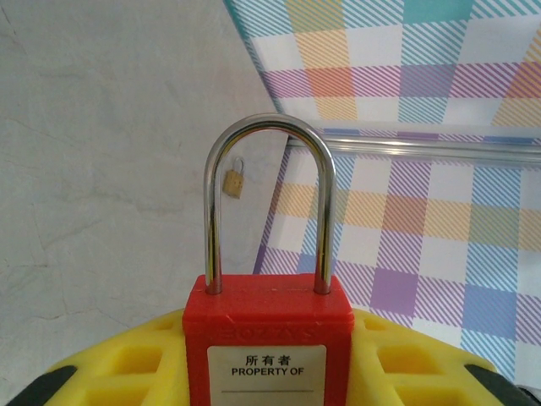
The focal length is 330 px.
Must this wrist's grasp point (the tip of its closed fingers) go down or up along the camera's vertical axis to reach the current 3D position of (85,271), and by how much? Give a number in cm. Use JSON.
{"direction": "down", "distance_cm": 3.4}

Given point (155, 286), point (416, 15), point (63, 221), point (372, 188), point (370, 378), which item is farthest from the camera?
point (372, 188)

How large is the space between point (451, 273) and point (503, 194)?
0.205 meters

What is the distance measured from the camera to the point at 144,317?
0.424m

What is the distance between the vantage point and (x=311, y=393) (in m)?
0.079

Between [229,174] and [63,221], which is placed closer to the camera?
[63,221]

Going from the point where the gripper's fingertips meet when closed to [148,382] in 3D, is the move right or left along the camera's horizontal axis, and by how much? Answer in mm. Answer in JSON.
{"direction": "left", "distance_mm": 22}

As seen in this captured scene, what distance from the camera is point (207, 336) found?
2.90 inches

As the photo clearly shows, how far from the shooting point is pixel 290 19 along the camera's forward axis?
538 millimetres

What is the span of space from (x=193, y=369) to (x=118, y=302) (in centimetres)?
35.1

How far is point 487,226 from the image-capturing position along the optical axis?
0.691 meters

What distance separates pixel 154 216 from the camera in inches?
16.43

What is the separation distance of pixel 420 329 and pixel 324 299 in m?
0.697

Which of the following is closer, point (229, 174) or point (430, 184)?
point (229, 174)

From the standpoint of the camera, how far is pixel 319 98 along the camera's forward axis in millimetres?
721

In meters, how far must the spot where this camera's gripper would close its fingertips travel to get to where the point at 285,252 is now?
0.728

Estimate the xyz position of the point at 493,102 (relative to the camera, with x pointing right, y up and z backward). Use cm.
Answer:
(41.9, 18.6, -60.4)

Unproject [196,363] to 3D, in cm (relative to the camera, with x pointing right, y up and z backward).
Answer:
(-1.6, -3.6, -7.5)

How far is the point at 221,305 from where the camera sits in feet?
0.252

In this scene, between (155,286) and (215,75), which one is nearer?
(155,286)

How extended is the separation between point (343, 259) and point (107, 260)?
541 millimetres

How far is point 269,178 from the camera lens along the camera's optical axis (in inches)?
29.63

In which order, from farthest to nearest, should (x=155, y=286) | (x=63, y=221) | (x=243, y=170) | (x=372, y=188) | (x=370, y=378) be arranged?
(x=372, y=188)
(x=243, y=170)
(x=155, y=286)
(x=63, y=221)
(x=370, y=378)

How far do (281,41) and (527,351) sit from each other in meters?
0.716

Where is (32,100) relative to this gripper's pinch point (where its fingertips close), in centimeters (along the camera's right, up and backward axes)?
(-19.0, 11.9, -17.3)

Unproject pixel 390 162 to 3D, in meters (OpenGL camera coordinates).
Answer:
(0.303, 0.101, -0.807)

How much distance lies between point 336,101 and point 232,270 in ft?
1.372
